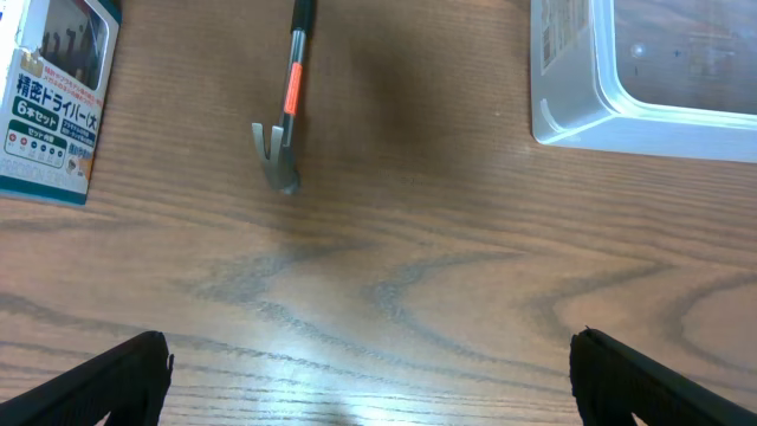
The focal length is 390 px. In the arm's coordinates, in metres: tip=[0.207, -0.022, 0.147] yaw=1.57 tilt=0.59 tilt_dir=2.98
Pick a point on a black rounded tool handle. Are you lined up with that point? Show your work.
Black rounded tool handle: at (303, 18)
Spot straight below the gripper: (353, 295)
Offset right in the picture ≈ -0.038 m
Offset up in the picture ≈ 0.181 m
Picture right, in the arm's axes = (cos(yaw), sin(yaw)) = (cos(1.57), sin(1.57)) = (0.001, 1.000)
Picture up, in the arm's axes = (-sin(yaw), cos(yaw)) = (-1.000, 0.001)
Move = offset right × picture right + offset up × picture up = -0.038 × (0.001, 1.000) + 0.181 × (-1.000, 0.001) = (-0.181, -0.038) m
Target = tip + move = (0.207, -0.022) + (-0.181, -0.038) = (0.026, -0.060) m
Distance to move = √((-0.181)² + (-0.038)²) = 0.185 m
Lined up (within 0.02 m)? 0.185 ≥ 0.02, so no
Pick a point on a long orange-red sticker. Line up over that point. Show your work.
Long orange-red sticker: at (296, 78)
Spot straight below the gripper: (353, 295)
Offset right in the picture ≈ -0.039 m
Offset up in the picture ≈ 0.134 m
Picture right, in the arm's axes = (cos(yaw), sin(yaw)) = (cos(1.57), sin(1.57)) = (0.001, 1.000)
Picture up, in the arm's axes = (-sin(yaw), cos(yaw)) = (-1.000, 0.001)
Move = offset right × picture right + offset up × picture up = -0.039 × (0.001, 1.000) + 0.134 × (-1.000, 0.001) = (-0.134, -0.039) m
Target = tip + move = (0.207, -0.022) + (-0.134, -0.039) = (0.073, -0.061) m
Distance to move = √((-0.134)² + (-0.039)²) = 0.140 m
Already lined up (within 0.02 m)? 0.140 ≥ 0.02, so no
